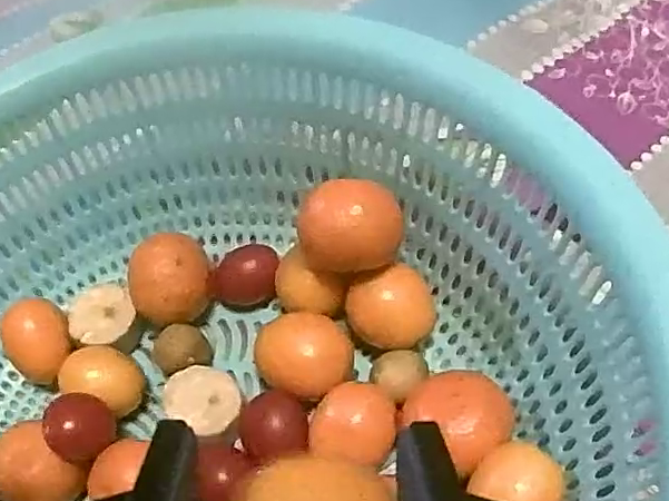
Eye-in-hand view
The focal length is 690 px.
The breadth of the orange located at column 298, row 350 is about 0.037 m.
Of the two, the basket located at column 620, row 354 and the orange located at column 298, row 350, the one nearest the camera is the basket.
